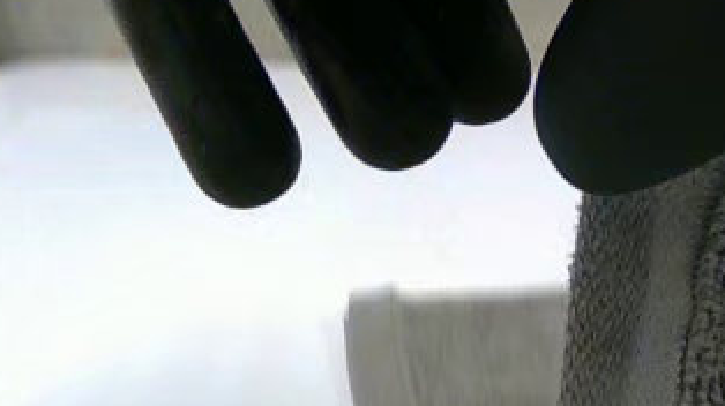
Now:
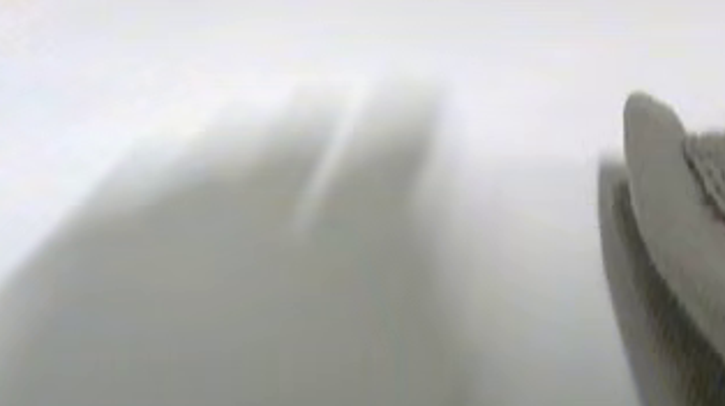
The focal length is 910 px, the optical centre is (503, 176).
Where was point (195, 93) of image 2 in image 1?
[70, 237]
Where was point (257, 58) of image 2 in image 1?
[116, 207]
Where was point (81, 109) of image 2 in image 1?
out of view
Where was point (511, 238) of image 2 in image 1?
[289, 339]
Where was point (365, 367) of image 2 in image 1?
out of view
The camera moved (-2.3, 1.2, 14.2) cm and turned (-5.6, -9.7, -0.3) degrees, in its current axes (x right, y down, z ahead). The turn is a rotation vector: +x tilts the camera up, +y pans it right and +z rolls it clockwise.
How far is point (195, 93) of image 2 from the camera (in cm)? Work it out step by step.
In image 1: (70, 237)
Lens distortion: small
Corrected for the turn = (70, 237) rotated by (5.6, 9.7, 0.3) degrees = (247, 145)
Parallax in x = 247 - 195 = 52 px
Pixels from centre = 247 - 503 = -256 px
Depth = (focal length * move right - pixels from centre * move ahead) / parallax = (910 * (-2.3) - (-256) * 14.2) / 52 = (-2093 - (-3635.2)) / 52 = 1542.2 / 52 = 29.7 cm
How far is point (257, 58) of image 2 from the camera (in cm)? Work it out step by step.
In image 1: (116, 207)
Lens distortion: small
Corrected for the turn = (116, 207) rotated by (5.6, 9.7, 0.3) degrees = (287, 117)
Parallax in y = 117 - 58 = 59 px
Pixels from centre = 117 - 176 = -59 px
Depth = (focal length * move down - pixels from centre * move ahead) / parallax = (910 * 1.2 - (-59) * 14.2) / 59 = (1092 - (-837.8)) / 59 = 1929.8 / 59 = 32.7 cm
